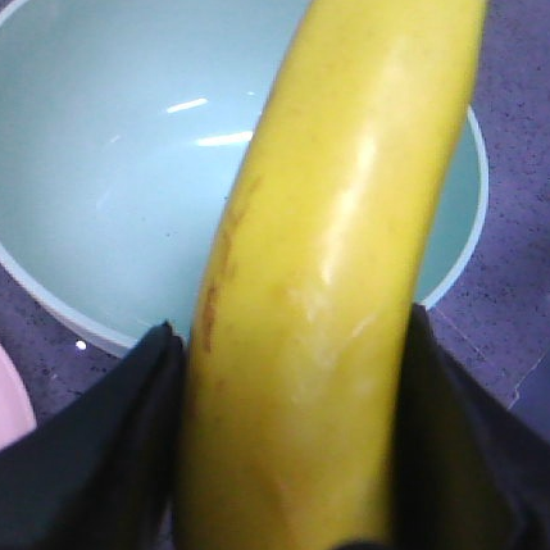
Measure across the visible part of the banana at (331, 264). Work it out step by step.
Physical size ≈ 3.6 cm
Edges: (214, 243), (416, 280)
Size in pixels = sqrt((416 - 214)^2 + (280 - 243)^2) = 205 px
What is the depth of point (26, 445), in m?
0.079
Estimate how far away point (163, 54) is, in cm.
30.4
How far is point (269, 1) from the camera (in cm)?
29.9
